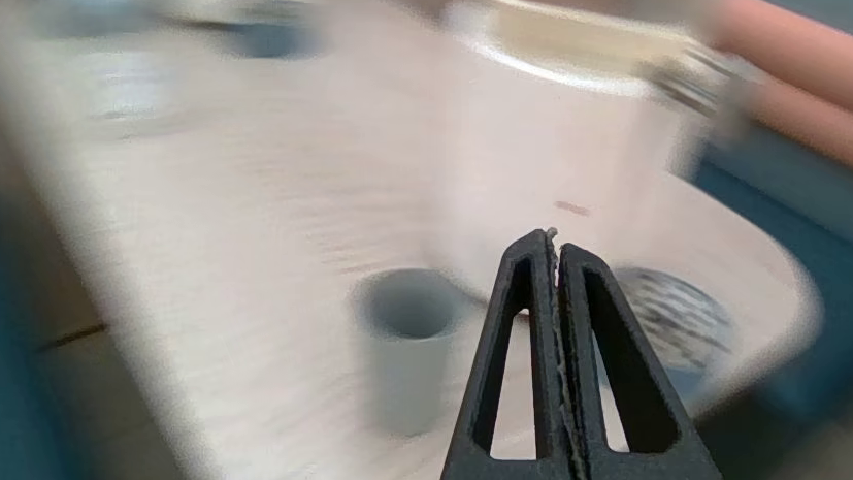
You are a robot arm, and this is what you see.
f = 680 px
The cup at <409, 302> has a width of six centimetres.
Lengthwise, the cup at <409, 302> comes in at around thirteen centimetres.
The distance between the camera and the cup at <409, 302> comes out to fifty centimetres.
